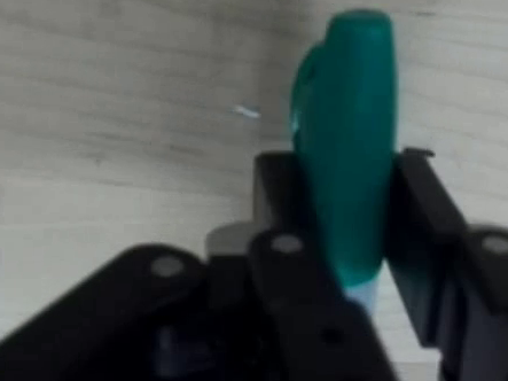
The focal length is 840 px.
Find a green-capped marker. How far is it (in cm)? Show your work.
Position in the image: (343, 95)
Edges: (295, 150), (393, 150)
Span in pixels = 393 − 295 = 98 px
Physical span ≈ 1.8 cm
Depth = focal length × physical span ÷ span in pixels = 840 × 1.8 ÷ 98 = 15.4 cm
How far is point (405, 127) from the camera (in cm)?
19.1
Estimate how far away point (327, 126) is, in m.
0.15
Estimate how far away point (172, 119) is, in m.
0.18
